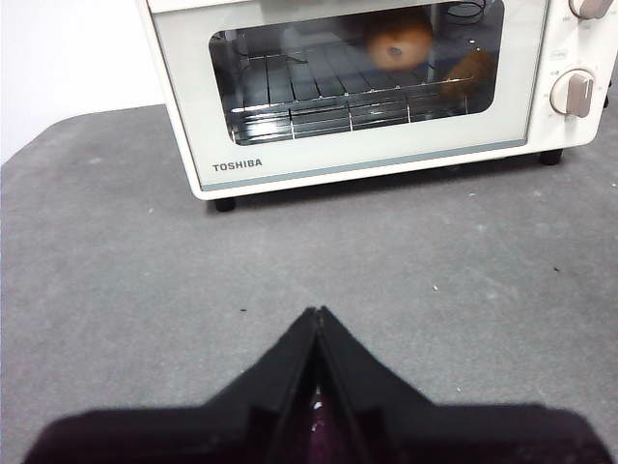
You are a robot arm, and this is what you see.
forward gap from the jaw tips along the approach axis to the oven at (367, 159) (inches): 11.1
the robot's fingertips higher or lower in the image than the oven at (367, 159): lower
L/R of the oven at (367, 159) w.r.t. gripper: right
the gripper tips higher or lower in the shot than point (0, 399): higher
